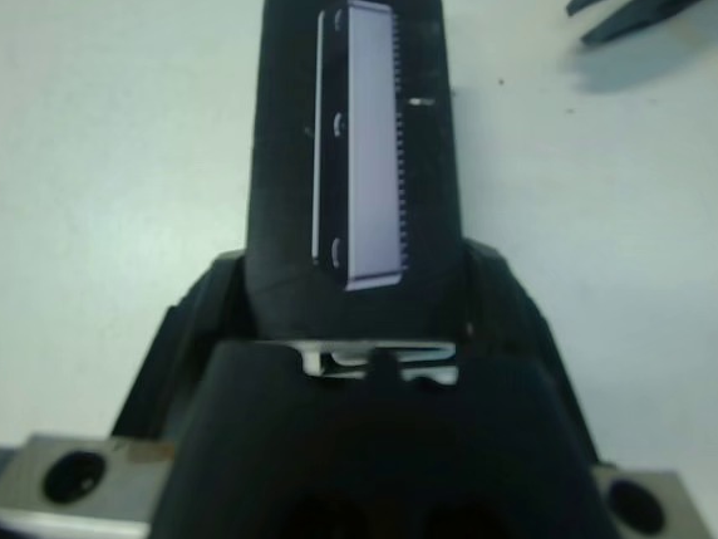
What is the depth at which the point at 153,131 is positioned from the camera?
0.522 ft

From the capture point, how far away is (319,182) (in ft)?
0.321

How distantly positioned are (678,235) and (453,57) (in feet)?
0.394

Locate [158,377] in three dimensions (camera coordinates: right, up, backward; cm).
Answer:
(-3.7, -2.0, -6.8)

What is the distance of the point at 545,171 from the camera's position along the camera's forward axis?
157 millimetres

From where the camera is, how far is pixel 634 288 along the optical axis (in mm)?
150

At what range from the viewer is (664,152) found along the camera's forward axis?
0.158 metres

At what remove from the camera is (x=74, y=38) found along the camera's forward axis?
0.166m

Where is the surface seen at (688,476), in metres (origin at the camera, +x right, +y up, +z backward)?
(0.128, -0.080, -0.139)

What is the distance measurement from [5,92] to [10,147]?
0.028 meters

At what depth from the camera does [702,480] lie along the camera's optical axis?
13.8 cm

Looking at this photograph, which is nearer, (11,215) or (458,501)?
(458,501)

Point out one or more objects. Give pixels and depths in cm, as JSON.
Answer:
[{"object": "lid", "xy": [350, 141], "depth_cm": 10.0}]

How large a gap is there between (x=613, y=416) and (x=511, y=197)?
0.309 ft

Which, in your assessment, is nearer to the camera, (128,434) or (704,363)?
(128,434)

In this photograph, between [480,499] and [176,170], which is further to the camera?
[176,170]

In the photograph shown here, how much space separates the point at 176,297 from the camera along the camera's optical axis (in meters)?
0.148

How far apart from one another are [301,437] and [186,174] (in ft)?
0.467
